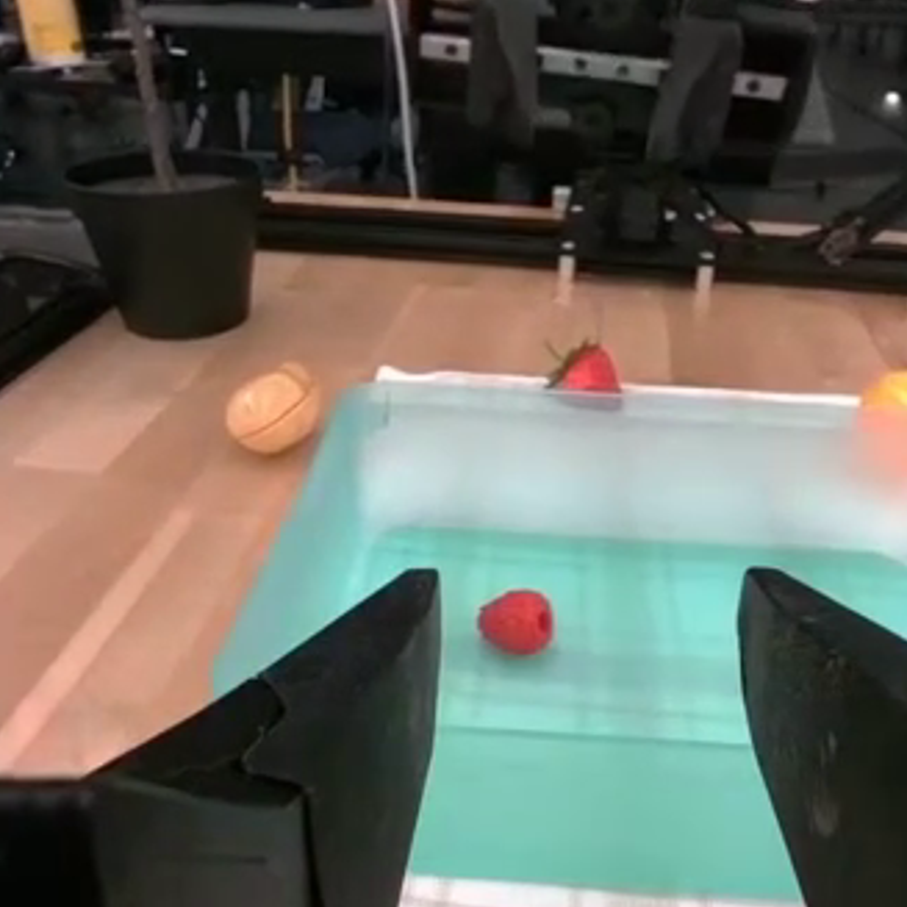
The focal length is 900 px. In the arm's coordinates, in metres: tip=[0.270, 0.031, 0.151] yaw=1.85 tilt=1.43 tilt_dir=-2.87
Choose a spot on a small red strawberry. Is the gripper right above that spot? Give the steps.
Small red strawberry: at (517, 614)
Where the gripper would land: below the image
Error right in the image ~ -0.003 m
Error up in the image ~ 0.170 m
Image right, in the arm's axes = (cos(yaw), sin(yaw)) = (cos(1.85), sin(1.85)) = (-0.276, 0.961)
Image up, in the arm's axes = (-sin(yaw), cos(yaw)) = (-0.961, -0.276)
Move = error right * image right + error up * image up = -0.003 * (-0.276, 0.961) + 0.170 * (-0.961, -0.276) = (-0.163, -0.050) m
Goal = tip + move = (0.270, 0.031) + (-0.163, -0.050) = (0.107, -0.019) m
Length of the move = sqrt((-0.163)**2 + (-0.050)**2) = 0.170 m
Lined up (within 0.02 m)? 0.170 >= 0.02, so no
